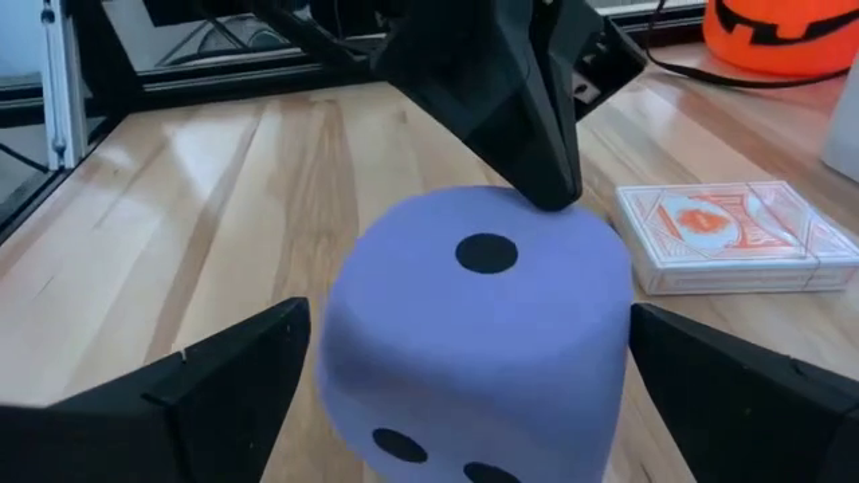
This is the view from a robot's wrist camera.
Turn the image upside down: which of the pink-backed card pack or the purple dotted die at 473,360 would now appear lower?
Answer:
The pink-backed card pack
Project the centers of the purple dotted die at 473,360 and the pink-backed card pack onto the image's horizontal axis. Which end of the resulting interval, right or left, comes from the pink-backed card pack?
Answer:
Right
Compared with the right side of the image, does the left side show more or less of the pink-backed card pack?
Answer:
Less
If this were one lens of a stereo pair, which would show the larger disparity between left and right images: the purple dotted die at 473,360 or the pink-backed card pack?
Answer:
The purple dotted die
